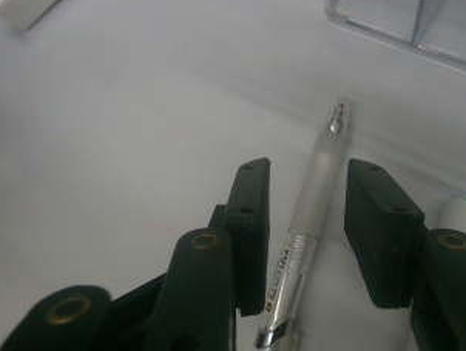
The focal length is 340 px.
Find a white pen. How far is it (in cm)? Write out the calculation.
Location: (284, 294)
Edge pixels: (292, 221), (321, 230)
Apparent span = √((321 - 292)² + (230 - 221)²) = 30 px
Actual span ≈ 1.1 cm
Depth = focal length · actual span / apparent span = 340 · 1.1 / 30 = 12.5 cm
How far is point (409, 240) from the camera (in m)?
0.065
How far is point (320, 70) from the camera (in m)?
0.144
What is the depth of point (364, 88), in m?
0.137
